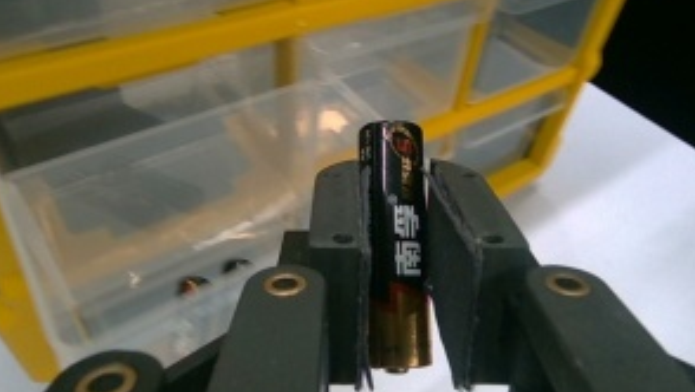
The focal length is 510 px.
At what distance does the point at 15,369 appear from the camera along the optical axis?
302mm

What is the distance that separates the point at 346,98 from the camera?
0.650 feet

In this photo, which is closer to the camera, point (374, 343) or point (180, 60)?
point (374, 343)

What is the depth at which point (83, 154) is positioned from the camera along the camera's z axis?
0.536 ft

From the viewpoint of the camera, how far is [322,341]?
0.06 m

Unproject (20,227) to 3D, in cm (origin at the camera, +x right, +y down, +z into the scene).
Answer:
(-9.4, 0.9, 14.6)

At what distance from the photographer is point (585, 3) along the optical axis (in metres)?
0.34

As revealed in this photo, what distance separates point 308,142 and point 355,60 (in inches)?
1.89

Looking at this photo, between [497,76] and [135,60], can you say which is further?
[497,76]

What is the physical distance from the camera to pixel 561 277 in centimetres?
7.3

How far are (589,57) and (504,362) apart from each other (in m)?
0.35

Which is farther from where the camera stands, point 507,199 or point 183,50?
point 507,199

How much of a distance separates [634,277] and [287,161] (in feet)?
1.03

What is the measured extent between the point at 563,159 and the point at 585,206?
0.06m

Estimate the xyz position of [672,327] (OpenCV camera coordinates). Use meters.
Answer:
(0.233, 0.094, 0.373)

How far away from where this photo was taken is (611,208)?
450mm

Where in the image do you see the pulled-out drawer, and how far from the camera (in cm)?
[195,194], 20.8 cm

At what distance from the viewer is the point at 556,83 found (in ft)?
1.23

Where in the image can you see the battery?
(398,246)
